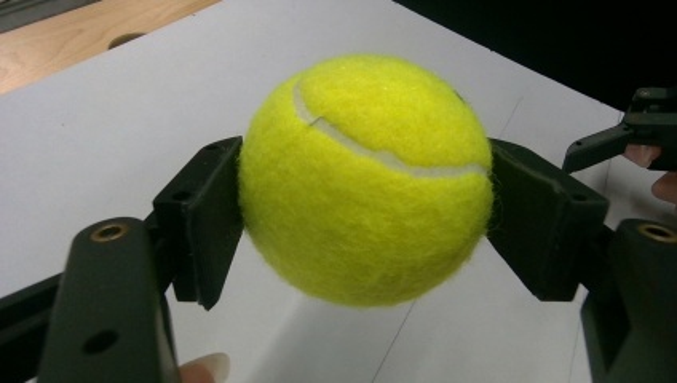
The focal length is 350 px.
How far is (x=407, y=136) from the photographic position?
0.252ft

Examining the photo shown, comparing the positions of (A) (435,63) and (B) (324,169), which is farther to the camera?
(A) (435,63)

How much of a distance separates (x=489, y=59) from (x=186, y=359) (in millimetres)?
393

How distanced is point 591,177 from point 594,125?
80 mm

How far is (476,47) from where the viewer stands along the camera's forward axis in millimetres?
389

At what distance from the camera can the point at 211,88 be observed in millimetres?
277

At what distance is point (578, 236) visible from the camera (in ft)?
0.249

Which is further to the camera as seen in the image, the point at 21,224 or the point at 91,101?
the point at 91,101

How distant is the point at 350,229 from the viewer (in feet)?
0.250

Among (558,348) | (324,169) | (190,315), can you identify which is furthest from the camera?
(558,348)

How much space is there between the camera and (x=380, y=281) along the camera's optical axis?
0.265ft

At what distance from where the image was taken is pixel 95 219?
193 mm

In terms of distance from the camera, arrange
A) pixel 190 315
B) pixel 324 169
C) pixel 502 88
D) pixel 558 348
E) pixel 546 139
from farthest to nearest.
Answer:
pixel 502 88 > pixel 546 139 > pixel 558 348 > pixel 190 315 > pixel 324 169

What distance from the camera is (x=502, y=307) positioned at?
0.209 meters

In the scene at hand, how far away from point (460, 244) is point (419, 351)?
127 mm

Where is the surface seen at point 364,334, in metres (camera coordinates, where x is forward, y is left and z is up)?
(0.184, -0.015, -0.077)

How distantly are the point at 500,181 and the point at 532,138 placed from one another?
0.258 metres

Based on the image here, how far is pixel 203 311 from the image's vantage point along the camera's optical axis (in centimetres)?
17.6

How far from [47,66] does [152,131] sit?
137 mm

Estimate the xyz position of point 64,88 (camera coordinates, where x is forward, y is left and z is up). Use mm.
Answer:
(247, 196, 74)

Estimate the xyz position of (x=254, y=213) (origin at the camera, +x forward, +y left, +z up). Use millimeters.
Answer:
(90, 21, -6)

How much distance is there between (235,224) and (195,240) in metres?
0.023

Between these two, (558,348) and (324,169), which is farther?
(558,348)
